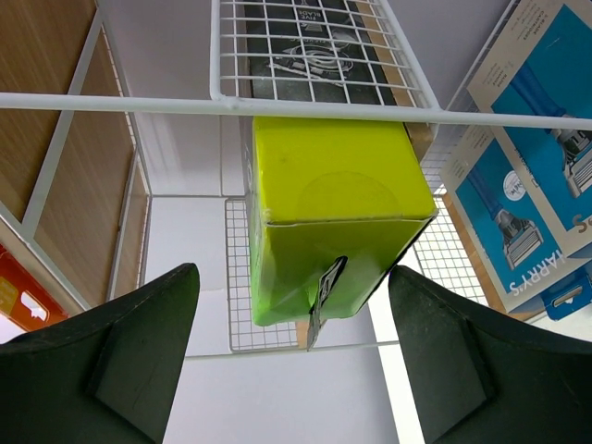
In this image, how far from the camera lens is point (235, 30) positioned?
14.1 centimetres

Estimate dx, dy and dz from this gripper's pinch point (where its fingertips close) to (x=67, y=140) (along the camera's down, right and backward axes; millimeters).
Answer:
(-63, -123, -51)

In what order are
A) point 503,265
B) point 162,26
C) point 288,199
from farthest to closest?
point 503,265 > point 162,26 > point 288,199

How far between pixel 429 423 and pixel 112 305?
0.309 feet

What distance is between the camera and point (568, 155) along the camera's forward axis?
9.81 inches

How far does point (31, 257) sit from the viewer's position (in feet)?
0.540

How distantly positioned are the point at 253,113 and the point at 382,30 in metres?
0.081

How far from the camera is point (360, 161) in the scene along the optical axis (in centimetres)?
11.6

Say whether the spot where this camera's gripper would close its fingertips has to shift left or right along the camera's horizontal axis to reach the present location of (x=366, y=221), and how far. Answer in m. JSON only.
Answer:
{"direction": "right", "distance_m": 0.024}

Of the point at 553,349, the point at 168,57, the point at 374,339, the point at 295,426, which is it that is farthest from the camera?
the point at 374,339

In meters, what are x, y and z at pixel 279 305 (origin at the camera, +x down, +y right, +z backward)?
(0.034, -0.006, -0.146)

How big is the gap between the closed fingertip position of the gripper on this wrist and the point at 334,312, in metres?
0.033

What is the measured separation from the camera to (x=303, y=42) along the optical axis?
0.463 ft

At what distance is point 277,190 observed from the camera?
0.107m

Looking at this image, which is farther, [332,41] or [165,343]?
[332,41]

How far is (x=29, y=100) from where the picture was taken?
0.326ft

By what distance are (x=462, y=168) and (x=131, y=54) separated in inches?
13.85

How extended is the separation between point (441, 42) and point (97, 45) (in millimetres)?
279

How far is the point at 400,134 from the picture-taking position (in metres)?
0.125

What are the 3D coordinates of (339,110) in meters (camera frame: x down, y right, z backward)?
(-0.036, 0.015, -0.119)

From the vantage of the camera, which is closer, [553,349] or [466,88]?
[553,349]

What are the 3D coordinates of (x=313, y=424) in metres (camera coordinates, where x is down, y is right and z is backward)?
(0.410, 0.038, -0.729)

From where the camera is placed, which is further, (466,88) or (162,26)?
(466,88)

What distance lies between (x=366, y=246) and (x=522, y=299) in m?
0.291

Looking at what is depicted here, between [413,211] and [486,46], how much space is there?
0.295 metres

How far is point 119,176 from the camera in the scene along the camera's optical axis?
0.316 meters

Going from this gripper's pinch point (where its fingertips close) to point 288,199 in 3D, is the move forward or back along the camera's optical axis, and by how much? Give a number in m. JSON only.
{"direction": "back", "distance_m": 0.044}
